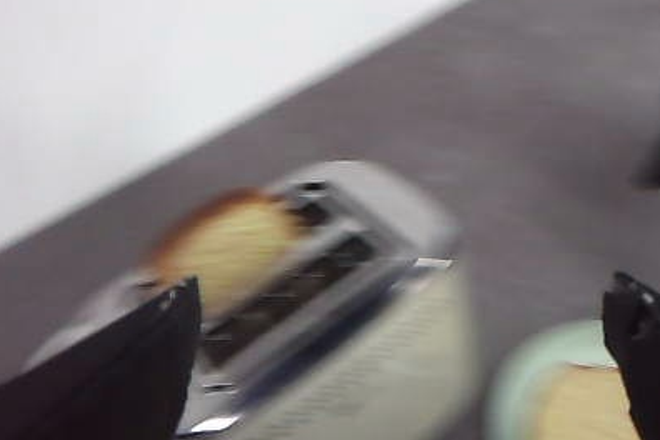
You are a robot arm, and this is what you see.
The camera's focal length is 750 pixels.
**Question:** Across and up/down, how far is the toaster located at [342, 399] from where the TCP is pointing? No need to be exact.
**Answer:** left: 0.04 metres, then down: 0.25 metres

**Question:** What's the range from the camera to the toaster located at [342, 399]? No need to be exact.
**Answer:** about 0.49 metres

